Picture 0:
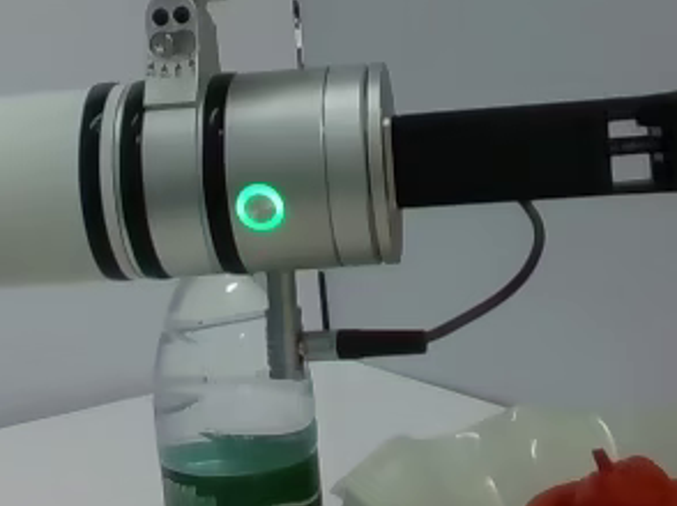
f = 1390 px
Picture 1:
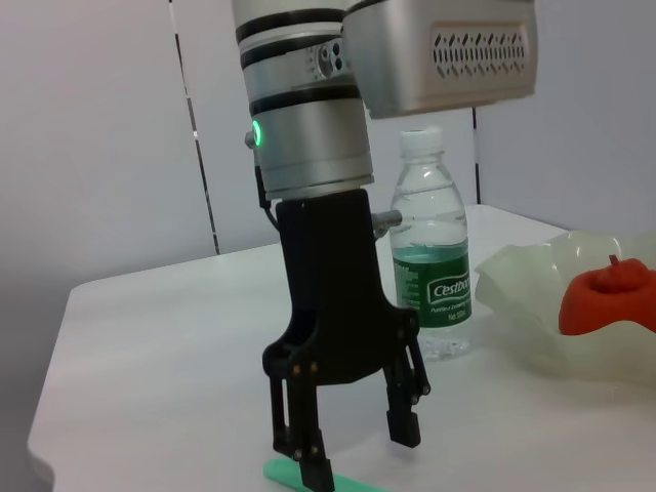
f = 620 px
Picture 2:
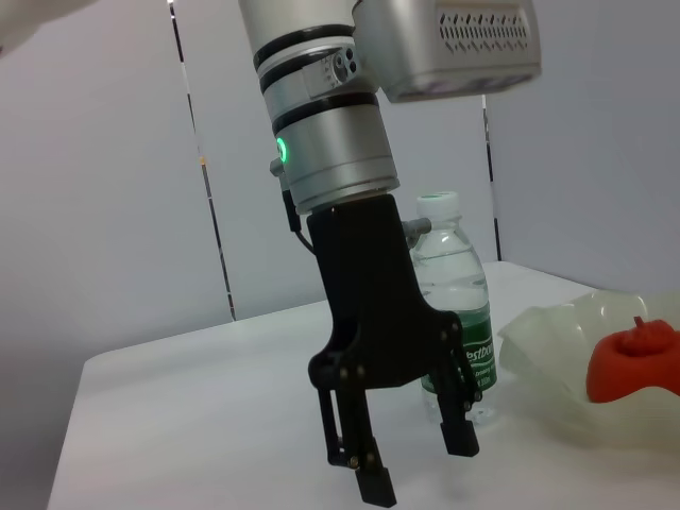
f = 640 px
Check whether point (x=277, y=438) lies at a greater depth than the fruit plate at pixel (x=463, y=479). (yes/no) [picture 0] no
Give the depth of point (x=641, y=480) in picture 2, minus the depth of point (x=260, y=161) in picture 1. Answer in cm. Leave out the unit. 10.2
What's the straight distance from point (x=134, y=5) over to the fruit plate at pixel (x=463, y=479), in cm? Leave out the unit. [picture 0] 47.2
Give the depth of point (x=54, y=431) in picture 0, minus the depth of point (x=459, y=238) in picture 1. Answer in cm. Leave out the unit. 43.4
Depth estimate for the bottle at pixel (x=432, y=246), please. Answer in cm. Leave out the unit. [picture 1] 47.3
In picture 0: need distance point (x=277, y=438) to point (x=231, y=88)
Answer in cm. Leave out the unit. 15.0
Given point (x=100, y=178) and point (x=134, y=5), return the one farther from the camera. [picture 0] point (x=134, y=5)
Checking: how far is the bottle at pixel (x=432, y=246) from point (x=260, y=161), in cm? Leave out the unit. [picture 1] 20.4
